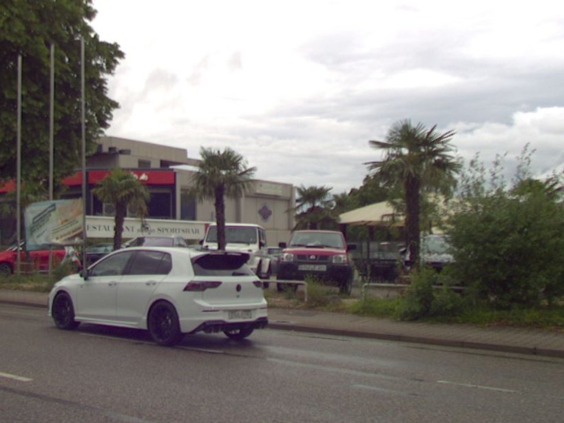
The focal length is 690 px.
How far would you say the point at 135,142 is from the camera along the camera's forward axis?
56131 mm

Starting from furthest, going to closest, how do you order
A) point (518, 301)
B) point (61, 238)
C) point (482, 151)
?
point (61, 238) > point (482, 151) > point (518, 301)

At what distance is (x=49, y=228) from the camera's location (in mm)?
20532

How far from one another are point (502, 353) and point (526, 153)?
5147mm

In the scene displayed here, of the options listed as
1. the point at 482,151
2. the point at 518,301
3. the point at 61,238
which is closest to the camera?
the point at 518,301

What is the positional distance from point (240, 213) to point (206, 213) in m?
3.62

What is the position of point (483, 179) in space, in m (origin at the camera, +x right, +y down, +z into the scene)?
(4.03, -0.63, 14.83)

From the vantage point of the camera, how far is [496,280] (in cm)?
1353

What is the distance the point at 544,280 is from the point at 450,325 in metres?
1.72

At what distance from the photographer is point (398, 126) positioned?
1481cm

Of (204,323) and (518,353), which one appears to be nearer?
(204,323)

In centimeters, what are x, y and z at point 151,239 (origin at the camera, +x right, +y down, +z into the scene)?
(-619, 126, 3190)

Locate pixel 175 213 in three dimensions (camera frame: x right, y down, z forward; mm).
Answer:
(-6906, 124, 43869)

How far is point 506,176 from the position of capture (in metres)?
14.3

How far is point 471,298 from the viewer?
13.7 meters

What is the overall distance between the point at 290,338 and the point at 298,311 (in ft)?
4.34

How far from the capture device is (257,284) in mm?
9490

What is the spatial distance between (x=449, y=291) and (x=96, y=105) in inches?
857

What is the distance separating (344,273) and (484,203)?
415 cm

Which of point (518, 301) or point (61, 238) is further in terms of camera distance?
point (61, 238)

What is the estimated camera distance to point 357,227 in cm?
3515

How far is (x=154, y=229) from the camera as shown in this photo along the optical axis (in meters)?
36.8

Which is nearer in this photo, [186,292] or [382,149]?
[186,292]
